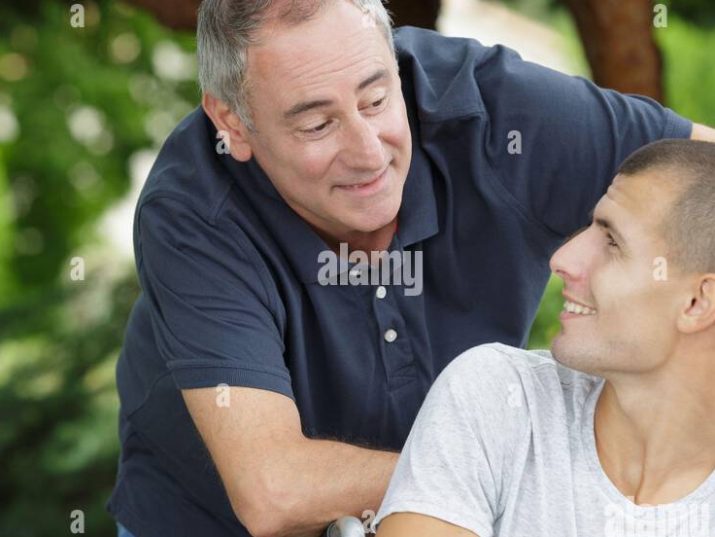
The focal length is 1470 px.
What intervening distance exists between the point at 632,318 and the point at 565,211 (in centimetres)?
45

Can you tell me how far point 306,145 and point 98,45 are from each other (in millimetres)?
3866

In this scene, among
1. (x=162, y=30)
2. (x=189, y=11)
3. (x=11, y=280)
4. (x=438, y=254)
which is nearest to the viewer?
(x=438, y=254)

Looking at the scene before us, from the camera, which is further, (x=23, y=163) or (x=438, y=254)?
(x=23, y=163)

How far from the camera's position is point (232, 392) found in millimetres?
2110

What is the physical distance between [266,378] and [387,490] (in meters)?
0.24

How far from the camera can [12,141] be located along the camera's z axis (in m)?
12.7

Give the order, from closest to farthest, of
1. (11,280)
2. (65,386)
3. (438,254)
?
(438,254) < (65,386) < (11,280)

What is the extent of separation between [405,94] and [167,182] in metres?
0.43

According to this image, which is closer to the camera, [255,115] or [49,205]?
[255,115]

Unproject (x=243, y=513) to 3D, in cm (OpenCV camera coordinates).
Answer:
(-16, 35, 210)

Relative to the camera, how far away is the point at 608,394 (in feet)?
6.89

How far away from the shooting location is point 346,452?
6.92 feet

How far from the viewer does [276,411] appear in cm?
211

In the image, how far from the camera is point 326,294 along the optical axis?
91.3 inches

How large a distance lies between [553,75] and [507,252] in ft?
0.98

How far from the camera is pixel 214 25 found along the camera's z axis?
2.36 meters

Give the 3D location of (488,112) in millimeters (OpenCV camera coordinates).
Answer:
(215, -256, 2427)

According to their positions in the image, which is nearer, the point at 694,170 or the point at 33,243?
the point at 694,170

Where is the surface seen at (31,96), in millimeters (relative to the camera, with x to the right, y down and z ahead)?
(-2594, -1363, 11798)

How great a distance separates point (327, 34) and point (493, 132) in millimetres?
358

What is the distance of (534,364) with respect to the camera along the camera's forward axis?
2147 mm

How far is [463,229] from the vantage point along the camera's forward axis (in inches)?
95.5
